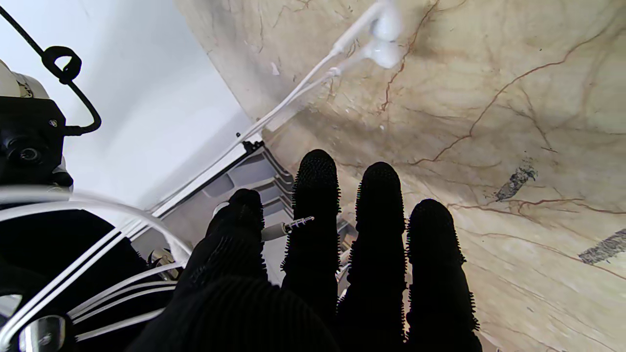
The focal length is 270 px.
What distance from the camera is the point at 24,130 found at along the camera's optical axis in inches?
5.96

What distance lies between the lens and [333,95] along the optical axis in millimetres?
284

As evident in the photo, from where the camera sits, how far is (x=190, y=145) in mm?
1501

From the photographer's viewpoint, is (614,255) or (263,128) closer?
(614,255)

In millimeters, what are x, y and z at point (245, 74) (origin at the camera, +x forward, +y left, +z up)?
(512, 115, 214)

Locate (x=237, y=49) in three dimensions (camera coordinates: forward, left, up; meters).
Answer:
(0.445, 0.113, 0.227)

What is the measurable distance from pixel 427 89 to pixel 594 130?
0.280 feet

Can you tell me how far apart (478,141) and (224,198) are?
873mm

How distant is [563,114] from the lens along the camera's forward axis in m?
0.118

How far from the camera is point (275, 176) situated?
37.72 inches

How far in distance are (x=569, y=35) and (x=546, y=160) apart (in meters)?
0.064

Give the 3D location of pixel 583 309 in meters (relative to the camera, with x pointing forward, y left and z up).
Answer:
(0.186, -0.198, -0.088)

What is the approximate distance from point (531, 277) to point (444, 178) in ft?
0.338

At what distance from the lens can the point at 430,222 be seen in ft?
0.367

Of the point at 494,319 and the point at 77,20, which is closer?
the point at 494,319

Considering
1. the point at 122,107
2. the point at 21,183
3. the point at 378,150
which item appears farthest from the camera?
the point at 122,107

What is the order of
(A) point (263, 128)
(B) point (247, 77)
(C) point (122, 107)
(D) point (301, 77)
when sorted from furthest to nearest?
(C) point (122, 107) > (A) point (263, 128) > (B) point (247, 77) > (D) point (301, 77)

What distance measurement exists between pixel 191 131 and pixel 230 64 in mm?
1028

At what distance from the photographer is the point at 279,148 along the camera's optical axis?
0.738 metres

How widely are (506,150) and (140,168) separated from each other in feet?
5.382

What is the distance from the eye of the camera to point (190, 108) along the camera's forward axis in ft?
4.613

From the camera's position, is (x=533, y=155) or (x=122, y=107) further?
(x=122, y=107)

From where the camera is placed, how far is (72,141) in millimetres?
1252
